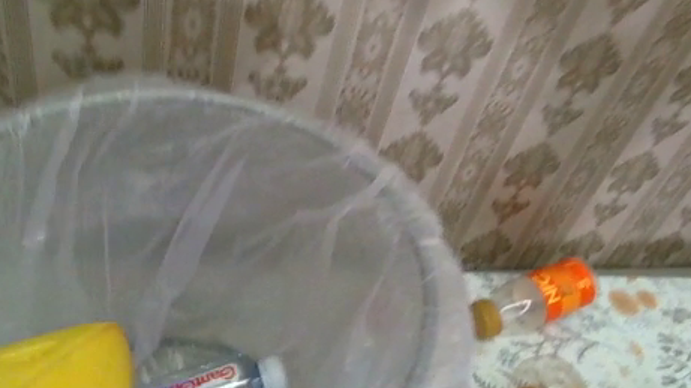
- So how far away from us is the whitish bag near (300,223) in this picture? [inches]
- 15.4 in
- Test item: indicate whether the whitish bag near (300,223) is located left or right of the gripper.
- left
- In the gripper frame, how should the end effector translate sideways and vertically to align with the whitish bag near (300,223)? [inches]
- left 3.0 in, down 6.1 in
